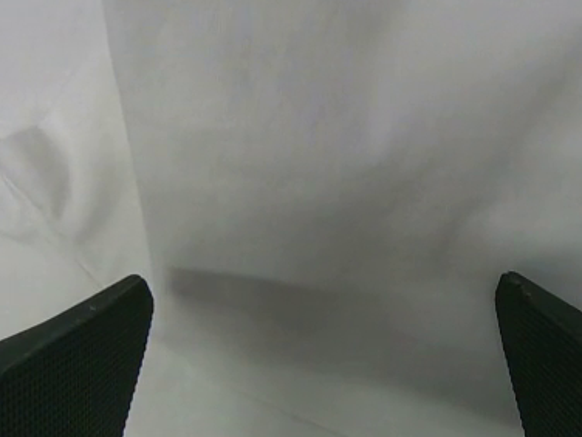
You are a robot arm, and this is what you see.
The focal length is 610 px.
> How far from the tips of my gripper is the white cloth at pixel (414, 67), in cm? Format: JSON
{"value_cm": 5.9}
